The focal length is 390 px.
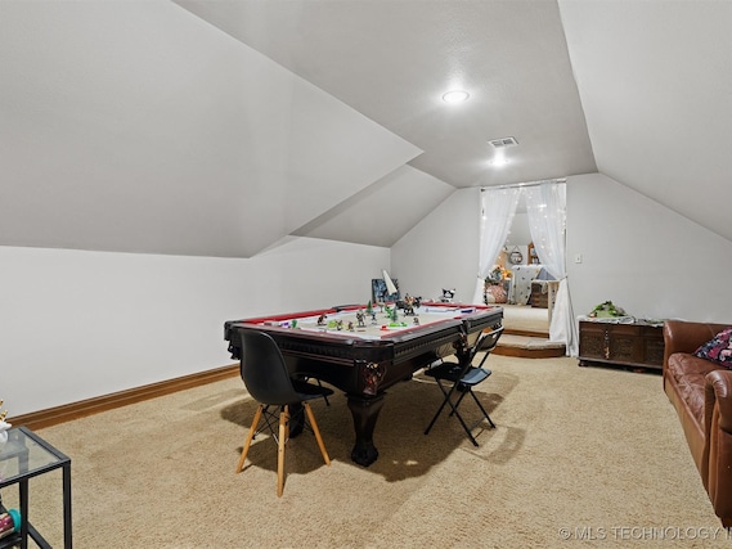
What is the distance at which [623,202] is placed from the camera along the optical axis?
4.97 meters

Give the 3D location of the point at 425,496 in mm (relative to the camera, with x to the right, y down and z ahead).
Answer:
(319, 1183, 2047)

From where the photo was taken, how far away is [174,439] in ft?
9.23

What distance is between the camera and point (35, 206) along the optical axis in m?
2.80

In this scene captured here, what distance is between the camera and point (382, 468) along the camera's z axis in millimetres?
2351

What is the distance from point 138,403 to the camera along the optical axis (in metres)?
3.60

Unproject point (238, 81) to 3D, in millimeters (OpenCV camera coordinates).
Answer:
(-860, -1314, 2675)

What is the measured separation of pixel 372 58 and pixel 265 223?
7.46 feet

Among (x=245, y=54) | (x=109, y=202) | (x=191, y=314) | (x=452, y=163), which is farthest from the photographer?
(x=452, y=163)

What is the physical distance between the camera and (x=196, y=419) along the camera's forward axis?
10.4ft

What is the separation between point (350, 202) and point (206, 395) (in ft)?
9.16

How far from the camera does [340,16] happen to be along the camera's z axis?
6.91ft

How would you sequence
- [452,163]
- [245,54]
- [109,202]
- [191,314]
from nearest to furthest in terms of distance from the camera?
[245,54] → [109,202] → [191,314] → [452,163]

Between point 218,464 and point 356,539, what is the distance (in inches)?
43.8

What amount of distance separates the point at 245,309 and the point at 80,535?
2.90 m

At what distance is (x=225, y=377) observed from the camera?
439 centimetres

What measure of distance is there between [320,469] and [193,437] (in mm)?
1069

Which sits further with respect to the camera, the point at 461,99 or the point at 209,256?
the point at 209,256

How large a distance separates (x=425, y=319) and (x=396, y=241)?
377 centimetres

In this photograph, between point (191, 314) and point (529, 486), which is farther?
point (191, 314)

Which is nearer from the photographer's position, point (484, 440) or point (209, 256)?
point (484, 440)

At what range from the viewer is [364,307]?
4028 mm

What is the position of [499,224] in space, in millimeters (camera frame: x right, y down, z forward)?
(2102, -785, 5965)
